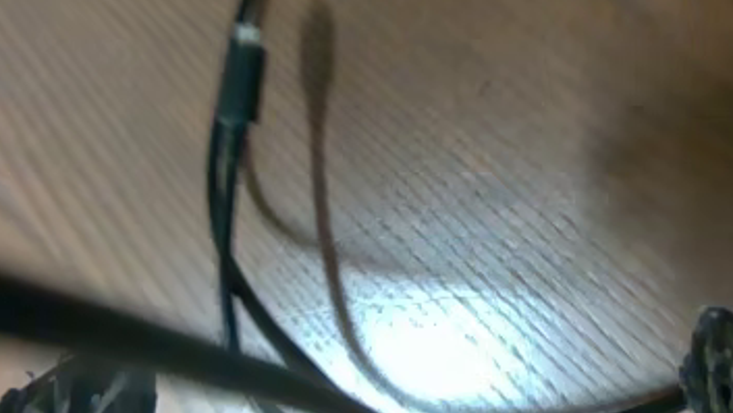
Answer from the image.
The spot at (667, 256) and the spot at (343, 387) differ in depth, and the closer of them is the spot at (667, 256).
Looking at the spot at (569, 243) and the spot at (48, 212), the one further back is the spot at (48, 212).
The spot at (648, 237) appears at a camera distance of 155 millimetres.
From where the picture was taken, the spot at (412, 32) is about 182 millimetres away.
The distance of the spot at (569, 243) from the spot at (343, 387) is about 77 millimetres.
In camera coordinates, the spot at (229, 52) has a depth of 210 millimetres.
